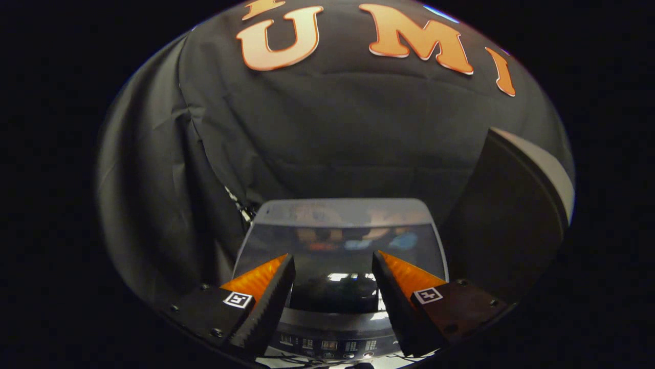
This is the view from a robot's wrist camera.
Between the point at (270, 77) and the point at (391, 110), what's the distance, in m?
Just about 0.427 meters.
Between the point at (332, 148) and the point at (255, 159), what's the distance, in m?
Just about 0.342 meters.
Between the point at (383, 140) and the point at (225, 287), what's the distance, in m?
Just about 0.580 meters.
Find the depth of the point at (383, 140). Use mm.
It's about 526 millimeters away.
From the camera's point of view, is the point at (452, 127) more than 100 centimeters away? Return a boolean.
false
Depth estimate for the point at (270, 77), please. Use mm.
Around 404 millimeters.
